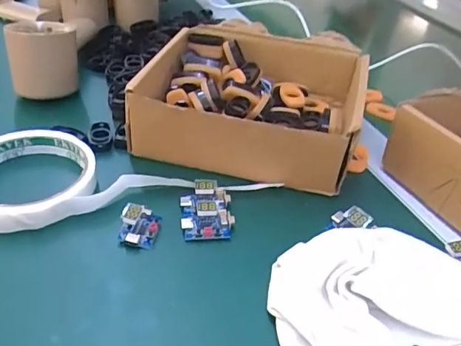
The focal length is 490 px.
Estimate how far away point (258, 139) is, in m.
0.37
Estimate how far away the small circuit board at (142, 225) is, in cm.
30.5
